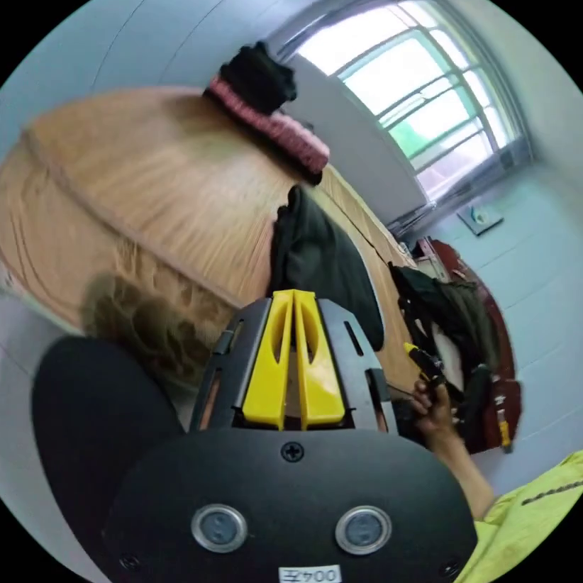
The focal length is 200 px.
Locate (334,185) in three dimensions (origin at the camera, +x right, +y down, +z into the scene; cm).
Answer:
(27.4, -67.9, 116.3)

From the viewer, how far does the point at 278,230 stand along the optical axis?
41.2 centimetres

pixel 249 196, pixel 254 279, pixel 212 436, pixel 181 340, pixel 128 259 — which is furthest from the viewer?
pixel 249 196

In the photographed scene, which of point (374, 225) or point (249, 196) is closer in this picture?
point (249, 196)

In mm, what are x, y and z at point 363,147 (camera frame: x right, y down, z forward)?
(862, -1733, 1948)

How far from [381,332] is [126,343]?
51.5 centimetres

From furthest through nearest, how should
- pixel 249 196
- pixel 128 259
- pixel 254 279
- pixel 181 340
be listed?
pixel 249 196 → pixel 254 279 → pixel 181 340 → pixel 128 259

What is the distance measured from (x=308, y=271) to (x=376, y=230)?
4.495 ft

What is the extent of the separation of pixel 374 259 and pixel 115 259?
1013 millimetres

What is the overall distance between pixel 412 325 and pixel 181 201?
104.8 centimetres

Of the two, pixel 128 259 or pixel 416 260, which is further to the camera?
pixel 416 260

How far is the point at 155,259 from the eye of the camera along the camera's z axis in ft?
0.72

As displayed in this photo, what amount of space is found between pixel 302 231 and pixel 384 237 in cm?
155.0

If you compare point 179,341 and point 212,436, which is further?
point 179,341

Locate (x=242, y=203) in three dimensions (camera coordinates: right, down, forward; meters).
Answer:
(-0.104, -0.189, 0.398)

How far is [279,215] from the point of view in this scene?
44.1 cm

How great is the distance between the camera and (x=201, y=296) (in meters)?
0.25

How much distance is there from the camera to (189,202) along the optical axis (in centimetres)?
28.9

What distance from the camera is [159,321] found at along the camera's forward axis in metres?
0.23

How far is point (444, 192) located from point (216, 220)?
3.20 m

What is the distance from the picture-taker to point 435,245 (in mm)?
2215

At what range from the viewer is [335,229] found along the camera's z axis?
47.0cm

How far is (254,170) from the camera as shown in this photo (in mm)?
514
